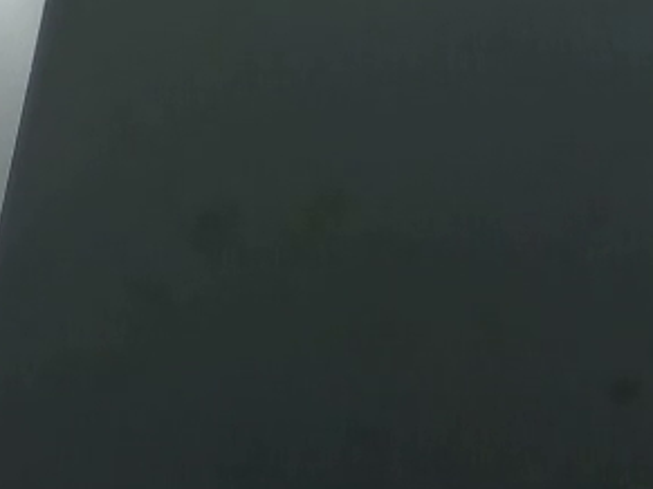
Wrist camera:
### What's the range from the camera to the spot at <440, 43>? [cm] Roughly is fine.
55 cm

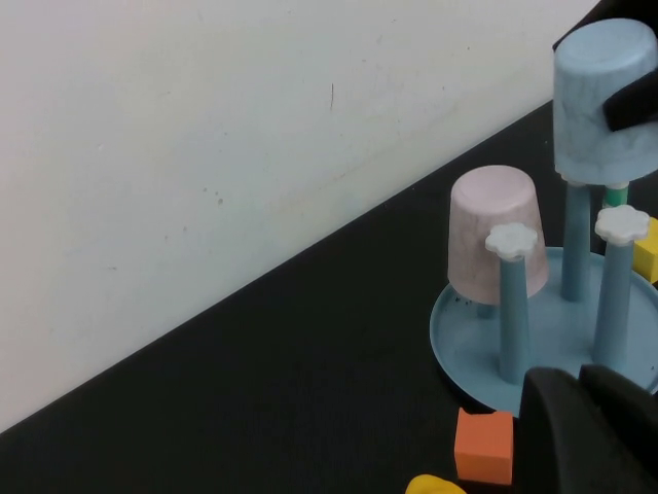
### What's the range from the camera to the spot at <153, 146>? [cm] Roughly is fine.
55 cm

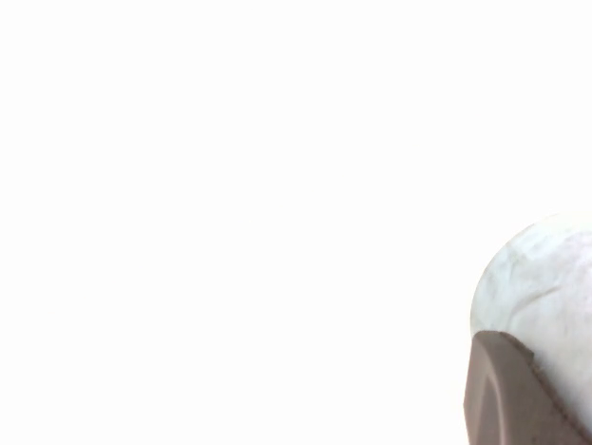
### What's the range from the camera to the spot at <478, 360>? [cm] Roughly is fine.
11 cm

